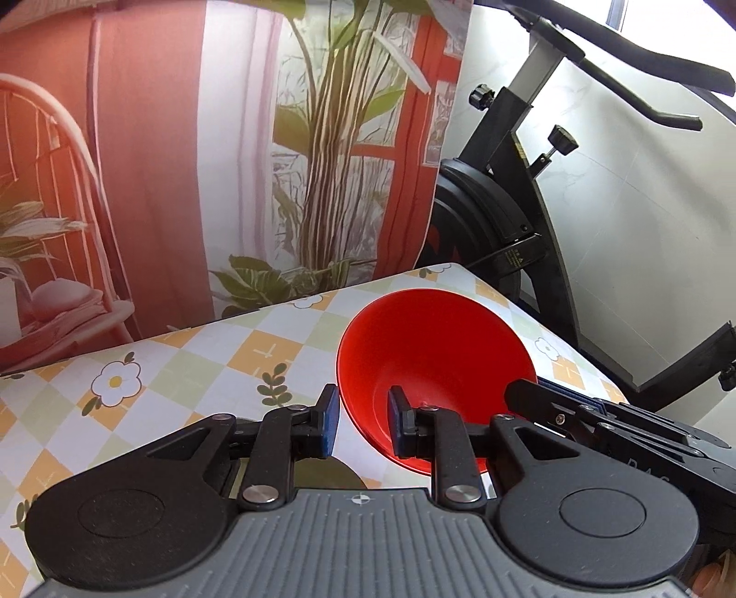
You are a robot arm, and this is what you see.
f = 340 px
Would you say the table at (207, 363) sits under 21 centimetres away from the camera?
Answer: No.
